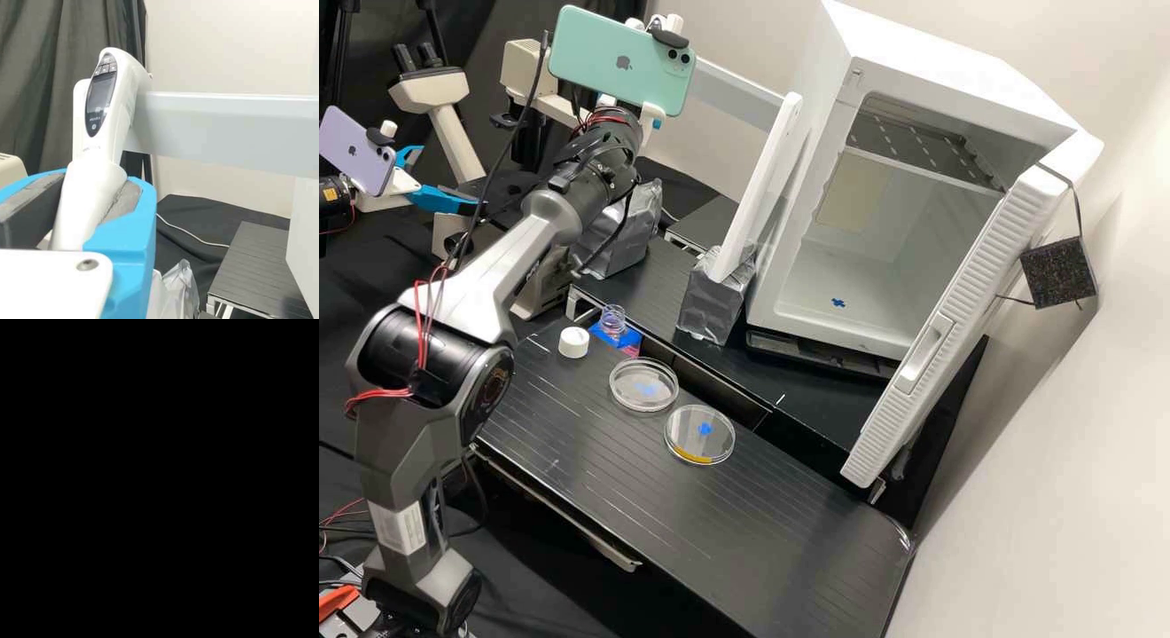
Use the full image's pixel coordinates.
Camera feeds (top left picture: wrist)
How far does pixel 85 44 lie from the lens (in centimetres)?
101.8

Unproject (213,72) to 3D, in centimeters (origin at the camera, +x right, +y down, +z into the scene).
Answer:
(18.7, -30.0, 99.0)

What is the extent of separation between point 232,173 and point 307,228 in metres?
0.639

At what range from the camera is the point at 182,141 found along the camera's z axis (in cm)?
22.7

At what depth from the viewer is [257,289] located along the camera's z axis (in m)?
0.515

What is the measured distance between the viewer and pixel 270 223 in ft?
3.193

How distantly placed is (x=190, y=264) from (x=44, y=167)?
57.4 cm

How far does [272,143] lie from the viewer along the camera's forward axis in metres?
0.189

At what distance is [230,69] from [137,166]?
20.98 inches

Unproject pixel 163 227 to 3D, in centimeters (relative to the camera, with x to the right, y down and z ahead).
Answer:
(1.3, 23.5, 100.8)

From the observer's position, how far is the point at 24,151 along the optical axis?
3.207ft

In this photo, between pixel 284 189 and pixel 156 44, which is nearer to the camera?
pixel 284 189

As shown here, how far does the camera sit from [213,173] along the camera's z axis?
43.37 inches

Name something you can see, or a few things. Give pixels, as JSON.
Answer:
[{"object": "pipette", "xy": [100, 149]}]

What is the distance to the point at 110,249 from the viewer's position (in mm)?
77

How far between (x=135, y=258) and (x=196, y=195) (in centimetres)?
113.0

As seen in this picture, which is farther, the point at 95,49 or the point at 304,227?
the point at 95,49

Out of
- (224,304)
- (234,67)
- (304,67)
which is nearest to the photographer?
(224,304)
